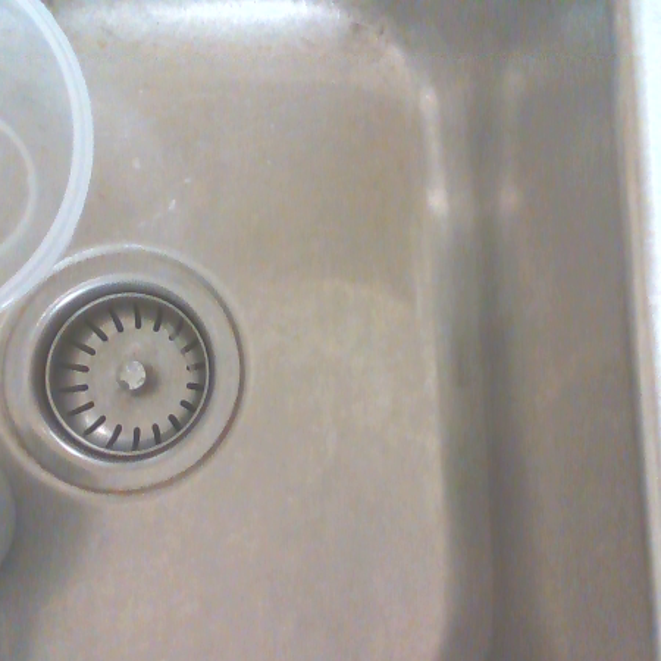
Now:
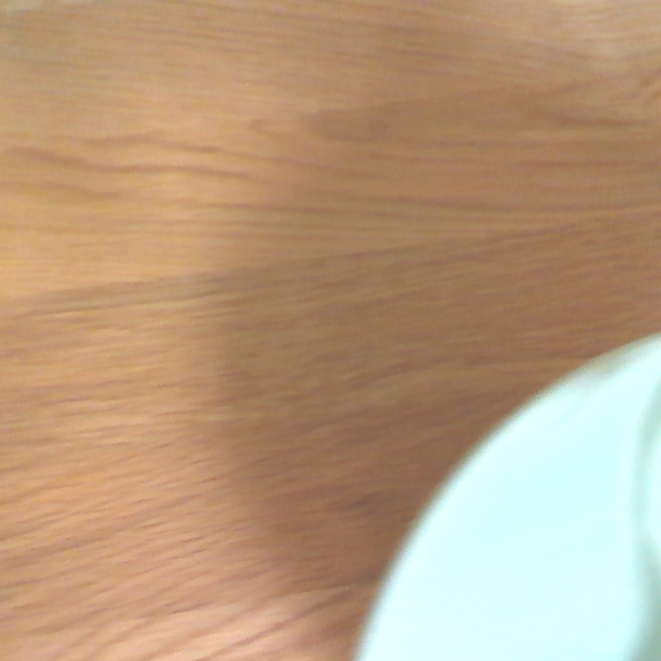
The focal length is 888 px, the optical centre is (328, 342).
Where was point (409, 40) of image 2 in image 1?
out of view
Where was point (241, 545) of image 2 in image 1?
out of view
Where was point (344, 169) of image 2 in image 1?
out of view
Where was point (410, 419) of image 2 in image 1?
out of view
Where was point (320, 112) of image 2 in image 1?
out of view
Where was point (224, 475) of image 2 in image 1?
out of view
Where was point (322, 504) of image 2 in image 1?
out of view
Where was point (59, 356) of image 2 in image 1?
out of view
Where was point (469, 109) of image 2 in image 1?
out of view
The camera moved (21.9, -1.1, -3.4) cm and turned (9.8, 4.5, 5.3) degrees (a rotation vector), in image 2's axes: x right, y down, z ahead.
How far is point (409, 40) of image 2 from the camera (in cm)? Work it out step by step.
Match in image 1: out of view, so can't triangulate
Depth by eye ≈ 29.0 cm
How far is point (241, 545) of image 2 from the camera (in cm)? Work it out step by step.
Match in image 1: out of view, so can't triangulate
Depth by eye ≈ 25.2 cm
